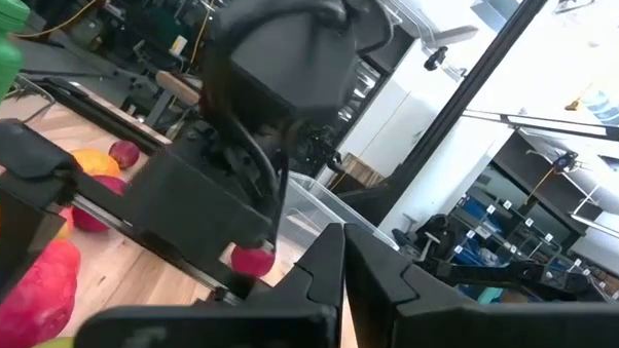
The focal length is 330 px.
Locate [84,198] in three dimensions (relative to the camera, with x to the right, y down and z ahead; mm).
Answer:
(-119, 13, 177)

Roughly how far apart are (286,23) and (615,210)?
5.81 metres

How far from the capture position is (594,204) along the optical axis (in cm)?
433.9

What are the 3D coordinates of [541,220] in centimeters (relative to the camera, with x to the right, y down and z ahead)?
(312.5, 62.3, 437.6)

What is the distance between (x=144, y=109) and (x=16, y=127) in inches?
102.16

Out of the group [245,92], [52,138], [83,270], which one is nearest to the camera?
[245,92]

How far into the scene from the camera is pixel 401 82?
424.9 centimetres

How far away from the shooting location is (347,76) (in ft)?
0.51

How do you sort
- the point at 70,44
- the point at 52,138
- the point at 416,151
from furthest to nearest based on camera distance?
the point at 70,44, the point at 416,151, the point at 52,138

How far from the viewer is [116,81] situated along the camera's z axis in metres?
4.06

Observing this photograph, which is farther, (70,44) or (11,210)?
(70,44)

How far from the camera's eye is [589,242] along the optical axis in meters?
4.36

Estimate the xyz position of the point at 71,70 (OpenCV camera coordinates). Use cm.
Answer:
(-254.6, -111.1, 359.9)

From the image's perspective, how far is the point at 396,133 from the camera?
428.5cm

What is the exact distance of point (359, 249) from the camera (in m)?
0.08

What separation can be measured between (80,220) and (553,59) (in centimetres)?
386.3

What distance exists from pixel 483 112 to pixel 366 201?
3.25 metres

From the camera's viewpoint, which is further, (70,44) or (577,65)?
(70,44)

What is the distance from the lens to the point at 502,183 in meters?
4.38

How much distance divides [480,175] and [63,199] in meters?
4.79

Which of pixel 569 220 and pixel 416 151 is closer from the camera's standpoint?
pixel 416 151

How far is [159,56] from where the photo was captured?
393.5cm

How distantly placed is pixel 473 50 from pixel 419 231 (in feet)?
7.19
